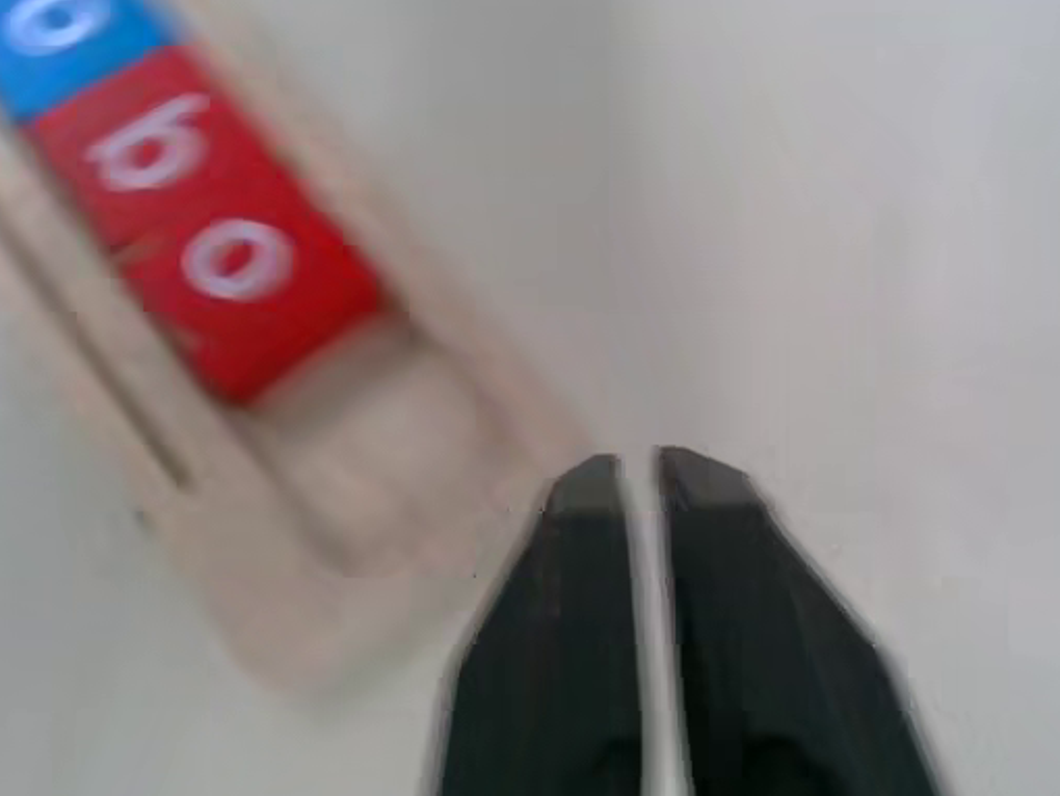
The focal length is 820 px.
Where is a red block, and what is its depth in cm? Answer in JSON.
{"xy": [154, 140], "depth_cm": 13.0}
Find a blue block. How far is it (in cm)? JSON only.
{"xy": [61, 17], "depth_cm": 13.7}
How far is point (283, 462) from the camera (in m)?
0.122
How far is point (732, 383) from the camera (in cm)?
14.0
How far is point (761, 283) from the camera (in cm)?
14.7
